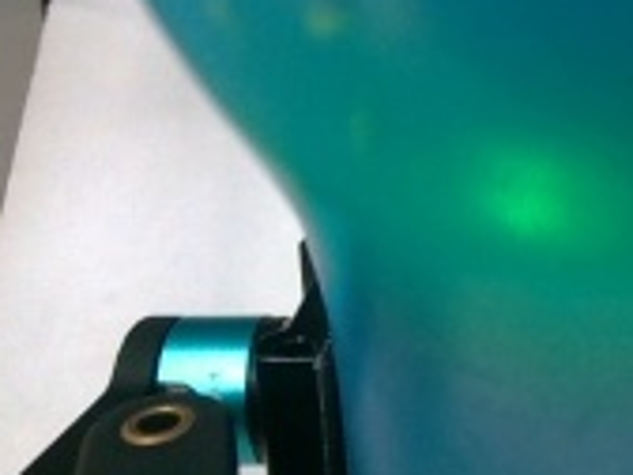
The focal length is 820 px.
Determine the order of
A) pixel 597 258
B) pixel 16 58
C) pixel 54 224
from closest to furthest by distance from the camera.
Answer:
pixel 597 258
pixel 54 224
pixel 16 58

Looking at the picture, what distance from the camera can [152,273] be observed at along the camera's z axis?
0.911 feet

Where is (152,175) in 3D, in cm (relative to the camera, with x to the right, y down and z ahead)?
(-5.5, -2.2, 30.7)

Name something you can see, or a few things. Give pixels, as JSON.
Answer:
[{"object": "bottle", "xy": [631, 152]}]

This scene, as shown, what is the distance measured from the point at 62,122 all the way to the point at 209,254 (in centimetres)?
9.5

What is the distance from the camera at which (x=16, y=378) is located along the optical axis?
0.857ft

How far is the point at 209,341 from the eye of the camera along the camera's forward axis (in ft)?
0.289

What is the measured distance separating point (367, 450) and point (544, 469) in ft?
0.062

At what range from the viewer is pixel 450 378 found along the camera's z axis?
6.2cm

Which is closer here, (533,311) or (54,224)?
(533,311)

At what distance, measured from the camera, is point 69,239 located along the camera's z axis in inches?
11.57

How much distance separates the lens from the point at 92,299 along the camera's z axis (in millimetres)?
275

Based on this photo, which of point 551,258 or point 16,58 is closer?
point 551,258

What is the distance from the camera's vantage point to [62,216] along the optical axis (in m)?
0.301

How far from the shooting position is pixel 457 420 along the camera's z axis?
0.210 ft

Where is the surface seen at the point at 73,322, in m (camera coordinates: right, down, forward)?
(-0.072, 0.026, 0.270)
